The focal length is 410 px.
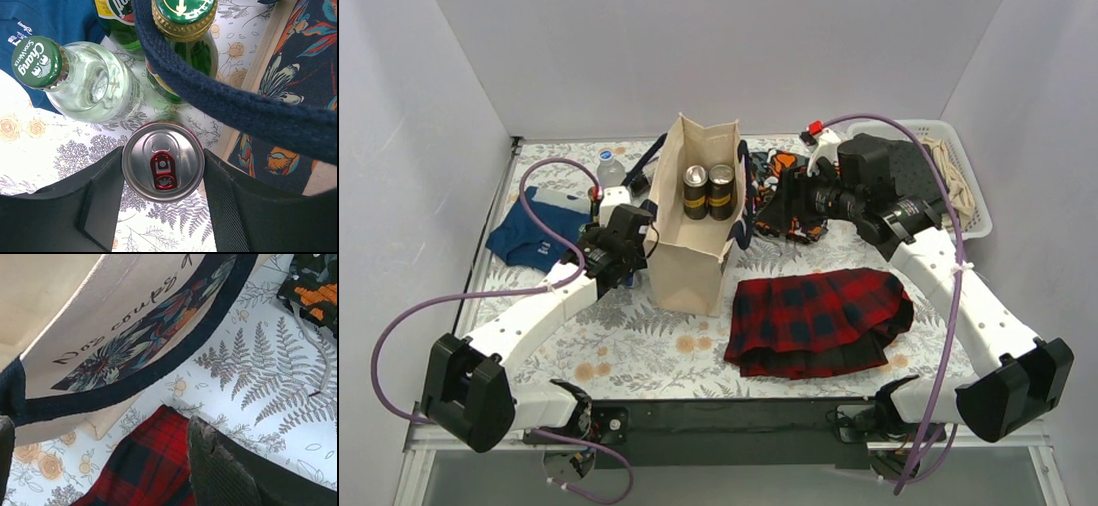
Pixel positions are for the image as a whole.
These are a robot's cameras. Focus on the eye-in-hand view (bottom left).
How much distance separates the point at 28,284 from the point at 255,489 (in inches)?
14.21

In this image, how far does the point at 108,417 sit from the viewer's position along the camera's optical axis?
431mm

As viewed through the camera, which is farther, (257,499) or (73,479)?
(73,479)

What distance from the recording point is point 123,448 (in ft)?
1.263

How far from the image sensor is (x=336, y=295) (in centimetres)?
34.6

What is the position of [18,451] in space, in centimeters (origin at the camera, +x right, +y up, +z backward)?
(-17.4, -8.3, -45.6)

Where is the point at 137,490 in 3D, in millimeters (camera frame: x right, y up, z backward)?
(-30, -104, -386)

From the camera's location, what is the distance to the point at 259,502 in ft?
0.276

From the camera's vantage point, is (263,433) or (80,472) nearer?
(263,433)

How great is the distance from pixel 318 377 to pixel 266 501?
322 mm

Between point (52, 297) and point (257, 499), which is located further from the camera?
point (52, 297)

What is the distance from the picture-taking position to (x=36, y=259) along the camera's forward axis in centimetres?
37.6

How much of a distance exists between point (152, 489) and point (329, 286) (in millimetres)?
225

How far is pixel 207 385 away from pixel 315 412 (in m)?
0.097

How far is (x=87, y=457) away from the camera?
0.432 meters

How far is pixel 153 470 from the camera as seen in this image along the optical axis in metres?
0.374

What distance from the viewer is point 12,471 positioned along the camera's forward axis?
0.456 m
